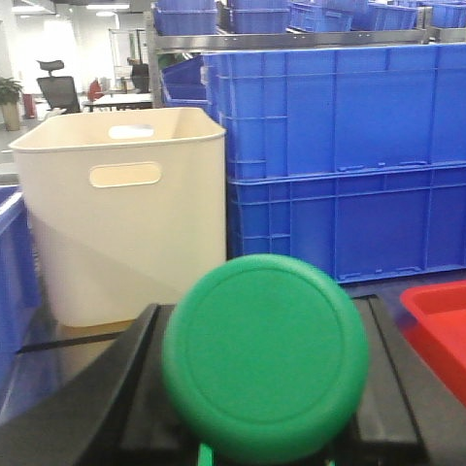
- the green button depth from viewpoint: 0.081 metres
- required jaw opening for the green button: 0.034 metres
